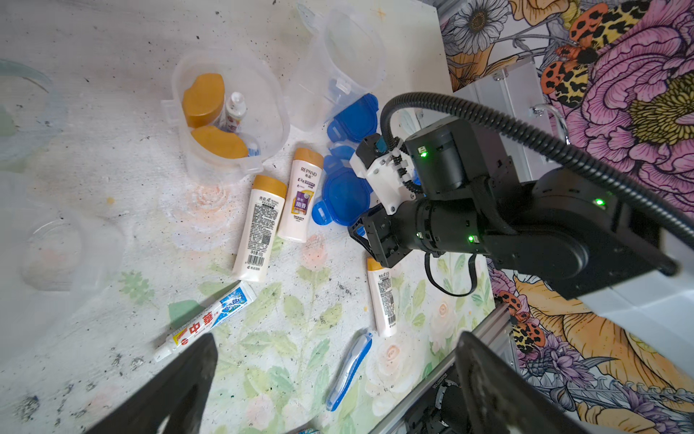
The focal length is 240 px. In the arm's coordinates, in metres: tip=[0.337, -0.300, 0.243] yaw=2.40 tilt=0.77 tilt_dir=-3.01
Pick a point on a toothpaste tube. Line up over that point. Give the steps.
Toothpaste tube: pixel (239, 297)
Spot straight below the gripper: (239, 275)
Error right in the image: about 0.005 m
Error up in the image: about -0.026 m
Image right, in the arm's axes = (cos(yaw), sin(yaw)) = (cos(2.40), sin(2.40)) = (-0.737, 0.675)
Image up, in the arm's axes = (-sin(yaw), cos(yaw)) = (-0.675, -0.737)
Move = error right * image right + error up * image up = 0.005 * (-0.737, 0.675) + (-0.026) * (-0.675, -0.737) = (0.014, 0.023) m
New position = tip + move = (0.337, -0.300) + (0.014, 0.023) = (0.351, -0.277) m
Distance to move = sqrt(0.014^2 + 0.023^2) = 0.027 m
Lined up before the move (within 0.02 m)? 0.027 >= 0.02, so no
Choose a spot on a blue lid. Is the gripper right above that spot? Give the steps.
Blue lid: pixel (355, 122)
Spot straight below the gripper: (239, 275)
Error right in the image: about 0.178 m
Error up in the image: about 0.217 m
Image right, in the arm's axes = (cos(yaw), sin(yaw)) = (cos(2.40), sin(2.40)) = (-0.737, 0.675)
Image up, in the arm's axes = (-sin(yaw), cos(yaw)) = (-0.675, -0.737)
Move = error right * image right + error up * image up = 0.178 * (-0.737, 0.675) + 0.217 * (-0.675, -0.737) = (-0.278, -0.040) m
New position = tip + move = (0.337, -0.300) + (-0.278, -0.040) = (0.059, -0.340) m
Distance to move = sqrt((-0.278)^2 + (-0.040)^2) = 0.281 m
Lined up (within 0.02 m)? 0.281 >= 0.02, so no
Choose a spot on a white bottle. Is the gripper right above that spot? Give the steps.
White bottle: pixel (307, 166)
Spot straight below the gripper: (239, 275)
Error right in the image: about 0.084 m
Error up in the image: about 0.129 m
Image right, in the arm's axes = (cos(yaw), sin(yaw)) = (cos(2.40), sin(2.40)) = (-0.737, 0.675)
Image up, in the arm's axes = (-sin(yaw), cos(yaw)) = (-0.675, -0.737)
Move = error right * image right + error up * image up = 0.084 * (-0.737, 0.675) + 0.129 * (-0.675, -0.737) = (-0.149, -0.038) m
New position = tip + move = (0.337, -0.300) + (-0.149, -0.038) = (0.188, -0.338) m
Distance to move = sqrt((-0.149)^2 + (-0.038)^2) = 0.154 m
Lined up (within 0.02 m)? 0.154 >= 0.02, so no
